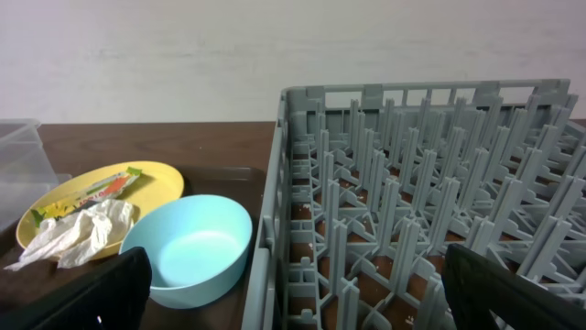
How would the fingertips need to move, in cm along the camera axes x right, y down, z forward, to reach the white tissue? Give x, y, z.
[-23.1, 4.4, 22.1]
